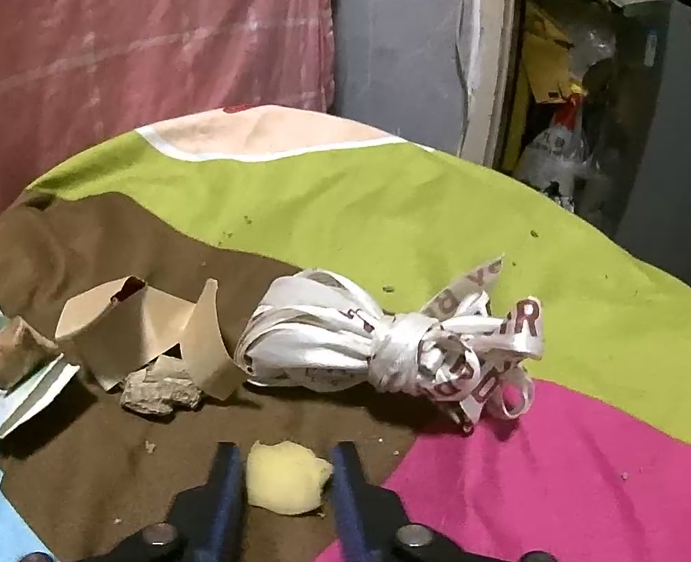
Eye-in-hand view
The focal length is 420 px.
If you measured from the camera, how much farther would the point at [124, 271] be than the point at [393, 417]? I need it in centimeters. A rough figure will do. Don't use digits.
Five centimetres.
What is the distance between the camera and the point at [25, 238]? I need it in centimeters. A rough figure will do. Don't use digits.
Eighteen centimetres.
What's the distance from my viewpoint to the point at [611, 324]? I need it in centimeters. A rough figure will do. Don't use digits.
Seventeen centimetres.
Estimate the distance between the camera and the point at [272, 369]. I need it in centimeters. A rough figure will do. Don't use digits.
Thirteen centimetres.
